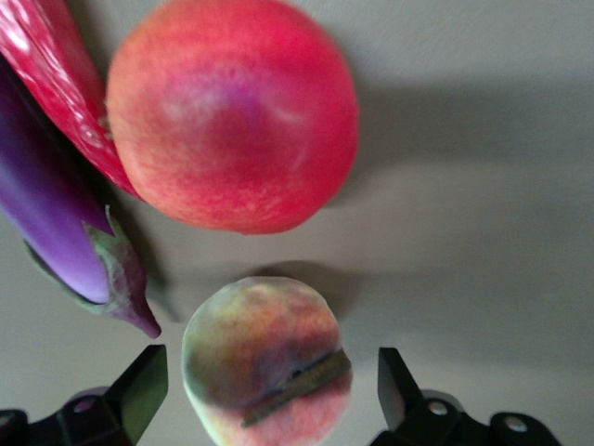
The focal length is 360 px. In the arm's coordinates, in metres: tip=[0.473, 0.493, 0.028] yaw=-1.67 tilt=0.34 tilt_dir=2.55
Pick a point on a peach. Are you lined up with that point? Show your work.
Peach: at (263, 329)
Spot straight below the gripper: (275, 355)
Offset right in the image ≈ -0.001 m
Offset up in the image ≈ 0.027 m
Image right, in the arm's axes = (cos(yaw), sin(yaw)) = (cos(-1.67), sin(-1.67)) = (-0.099, -0.995)
Image up, in the arm's axes = (-sin(yaw), cos(yaw)) = (0.995, -0.099)
Move = offset right × image right + offset up × image up = -0.001 × (-0.099, -0.995) + 0.027 × (0.995, -0.099) = (0.027, -0.002) m
Goal = tip + move = (0.473, 0.493) + (0.027, -0.002) = (0.500, 0.491) m
Distance to move = √(0.027² + (-0.002)²) = 0.027 m
Lined up (within 0.02 m)? 0.027 ≥ 0.02, so no
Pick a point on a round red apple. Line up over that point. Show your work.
Round red apple: at (232, 101)
Spot straight below the gripper: (275, 355)
Offset right in the image ≈ 0.002 m
Offset up in the image ≈ 0.113 m
Image right, in the arm's axes = (cos(yaw), sin(yaw)) = (cos(-1.67), sin(-1.67)) = (-0.099, -0.995)
Image up, in the arm's axes = (-sin(yaw), cos(yaw)) = (0.995, -0.099)
Move = offset right × image right + offset up × image up = 0.002 × (-0.099, -0.995) + 0.113 × (0.995, -0.099) = (0.112, -0.013) m
Goal = tip + move = (0.473, 0.493) + (0.112, -0.013) = (0.585, 0.480) m
Distance to move = √(0.112² + (-0.013)²) = 0.113 m
Already lined up (within 0.02 m)? 0.113 ≥ 0.02, so no
